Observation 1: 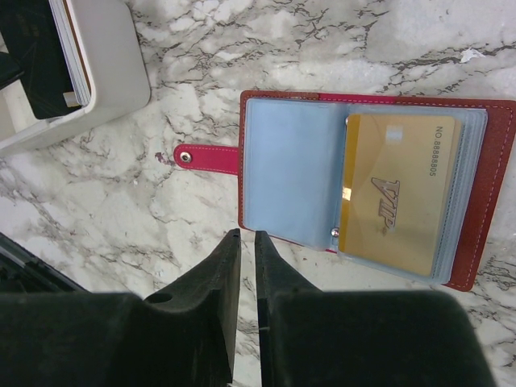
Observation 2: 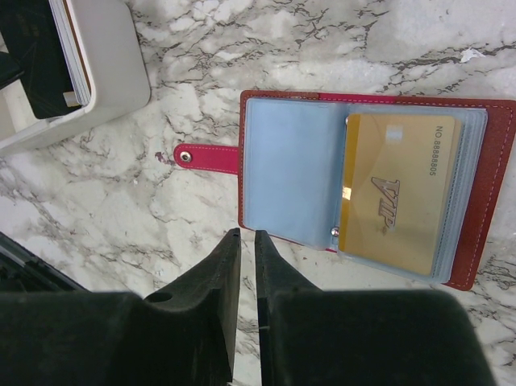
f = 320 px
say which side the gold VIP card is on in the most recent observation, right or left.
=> right
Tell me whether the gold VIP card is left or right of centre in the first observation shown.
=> right
